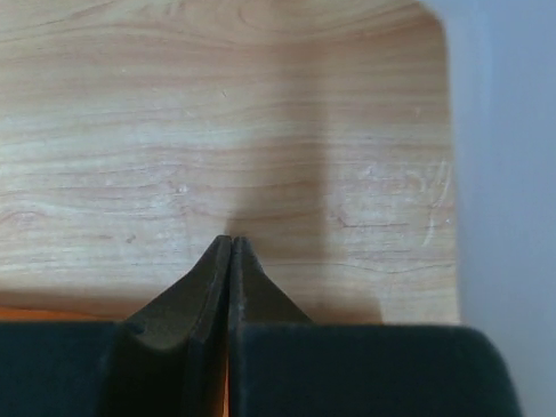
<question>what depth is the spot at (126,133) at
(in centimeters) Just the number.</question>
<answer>14.2</answer>
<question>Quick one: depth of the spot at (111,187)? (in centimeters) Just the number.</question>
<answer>14.9</answer>
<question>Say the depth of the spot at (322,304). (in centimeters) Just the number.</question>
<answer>16.1</answer>
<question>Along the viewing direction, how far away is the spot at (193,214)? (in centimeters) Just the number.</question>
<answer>15.1</answer>
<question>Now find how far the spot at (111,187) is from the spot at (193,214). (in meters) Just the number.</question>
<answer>0.030</answer>
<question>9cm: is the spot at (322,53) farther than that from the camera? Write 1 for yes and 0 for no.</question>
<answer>1</answer>
